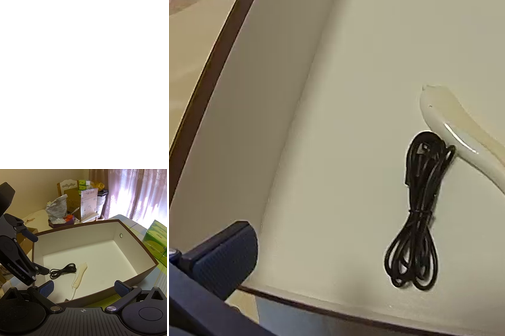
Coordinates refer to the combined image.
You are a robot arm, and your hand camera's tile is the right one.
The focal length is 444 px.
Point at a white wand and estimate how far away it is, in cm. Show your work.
Pixel: (479, 146)
Opposite edges: (475, 168), (501, 143)
Size in the image = √((501 - 475)² + (168 - 143)²) = 36 px
Physical size ≈ 2.4 cm
Distance from the camera = focal length × physical size / size in the image = 444 × 2.4 / 36 = 29.6 cm
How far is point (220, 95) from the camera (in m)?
0.22
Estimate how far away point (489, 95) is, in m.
0.31
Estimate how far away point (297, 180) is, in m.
0.30
